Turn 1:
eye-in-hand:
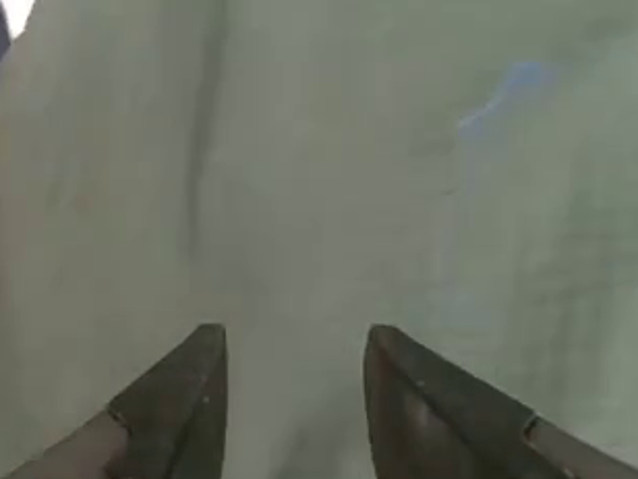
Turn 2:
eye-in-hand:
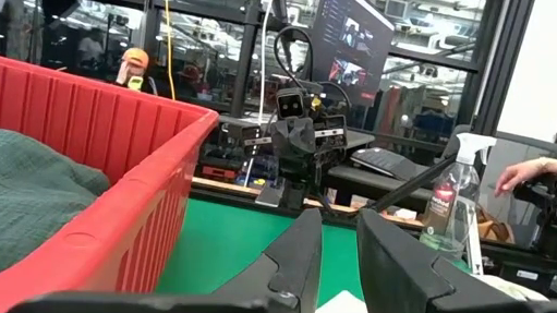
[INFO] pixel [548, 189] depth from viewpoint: 72.7 centimetres
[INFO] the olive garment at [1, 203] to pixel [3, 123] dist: 30.9 centimetres
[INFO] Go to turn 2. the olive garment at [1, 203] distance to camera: 31.5 centimetres
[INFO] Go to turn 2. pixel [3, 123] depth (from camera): 55.3 centimetres
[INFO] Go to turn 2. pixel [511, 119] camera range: 317.4 centimetres
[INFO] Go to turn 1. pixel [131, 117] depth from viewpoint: 22.0 centimetres
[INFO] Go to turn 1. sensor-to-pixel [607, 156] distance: 25.0 centimetres
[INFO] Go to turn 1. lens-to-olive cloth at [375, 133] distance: 23.9 centimetres
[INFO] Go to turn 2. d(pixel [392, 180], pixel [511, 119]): 281.4 centimetres
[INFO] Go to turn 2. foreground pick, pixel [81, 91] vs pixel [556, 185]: Pixel [81, 91]
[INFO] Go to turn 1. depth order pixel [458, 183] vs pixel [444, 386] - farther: Pixel [458, 183]
